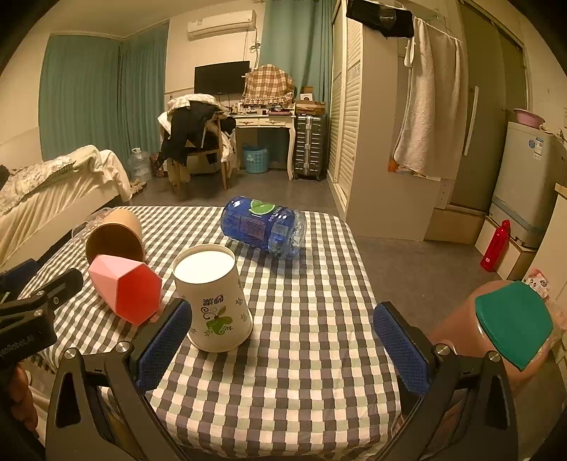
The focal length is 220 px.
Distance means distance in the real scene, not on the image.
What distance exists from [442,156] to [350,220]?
2.430 ft

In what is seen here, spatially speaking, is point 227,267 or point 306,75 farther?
point 306,75

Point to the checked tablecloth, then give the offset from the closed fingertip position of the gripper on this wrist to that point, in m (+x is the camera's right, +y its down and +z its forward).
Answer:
(301, 354), offset (0.016, 0.071, 0.052)

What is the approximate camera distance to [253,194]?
1.947m

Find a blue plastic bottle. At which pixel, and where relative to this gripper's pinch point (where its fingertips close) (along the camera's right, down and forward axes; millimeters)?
(264, 231), offset (-25, -46, 146)

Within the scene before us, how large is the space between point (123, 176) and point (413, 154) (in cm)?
196.0

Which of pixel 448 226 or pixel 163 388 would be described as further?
pixel 448 226

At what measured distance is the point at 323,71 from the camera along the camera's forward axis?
2011mm

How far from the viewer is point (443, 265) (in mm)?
1112

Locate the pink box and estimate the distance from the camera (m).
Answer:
(124, 287), 0.167 m

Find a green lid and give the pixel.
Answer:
(510, 329)

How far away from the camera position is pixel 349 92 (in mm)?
1417

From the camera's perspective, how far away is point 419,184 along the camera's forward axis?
113.6 centimetres

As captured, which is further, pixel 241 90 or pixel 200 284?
pixel 241 90

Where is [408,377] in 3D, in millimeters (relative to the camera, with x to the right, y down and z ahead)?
(49, 54, 62)

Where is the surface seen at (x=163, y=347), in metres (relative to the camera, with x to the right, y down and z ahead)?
(-0.049, 0.045, 0.072)

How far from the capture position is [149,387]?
2.10 inches

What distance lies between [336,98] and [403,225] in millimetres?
1473

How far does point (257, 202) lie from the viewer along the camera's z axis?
0.307 m

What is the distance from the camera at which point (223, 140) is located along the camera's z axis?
1.763 metres

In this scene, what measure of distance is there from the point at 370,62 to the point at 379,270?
113.7 centimetres
